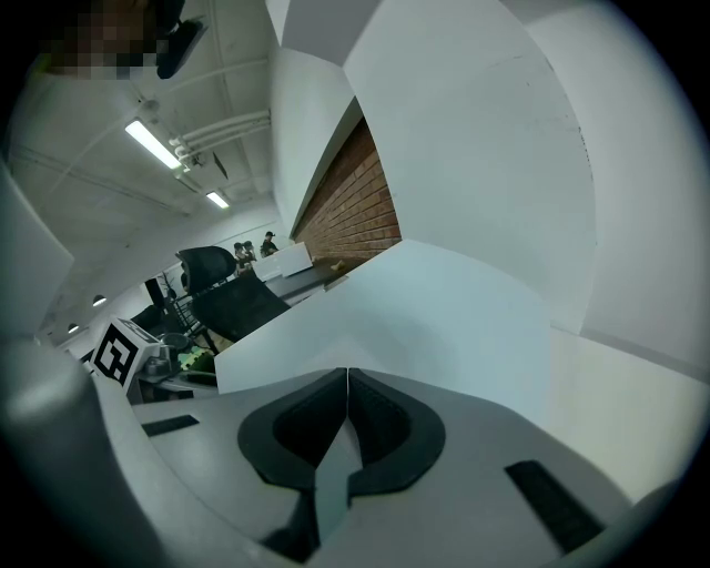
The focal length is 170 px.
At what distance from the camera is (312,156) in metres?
0.870

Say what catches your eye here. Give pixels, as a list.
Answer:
- folder [422,311]

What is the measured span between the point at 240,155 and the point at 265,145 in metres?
0.508

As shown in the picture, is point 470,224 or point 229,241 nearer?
point 470,224

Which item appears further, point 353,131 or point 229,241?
point 229,241

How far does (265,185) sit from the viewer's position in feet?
11.945

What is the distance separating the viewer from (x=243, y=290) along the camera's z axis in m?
0.690

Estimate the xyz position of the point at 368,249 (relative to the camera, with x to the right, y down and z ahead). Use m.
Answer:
(0.084, -0.236, 1.043)

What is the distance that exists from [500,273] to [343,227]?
117.4 centimetres

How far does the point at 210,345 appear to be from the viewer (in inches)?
38.16

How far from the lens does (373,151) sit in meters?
0.622

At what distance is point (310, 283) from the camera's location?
0.983 meters

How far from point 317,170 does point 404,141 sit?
2.811 ft

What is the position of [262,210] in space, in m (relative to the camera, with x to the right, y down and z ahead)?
(-2.542, -2.077, 4.001)

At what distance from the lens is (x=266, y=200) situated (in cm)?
396.3

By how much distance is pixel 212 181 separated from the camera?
2.321m

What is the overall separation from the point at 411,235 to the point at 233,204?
516.0 centimetres

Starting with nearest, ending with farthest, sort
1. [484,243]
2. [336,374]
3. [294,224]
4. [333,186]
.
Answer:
1. [336,374]
2. [484,243]
3. [333,186]
4. [294,224]
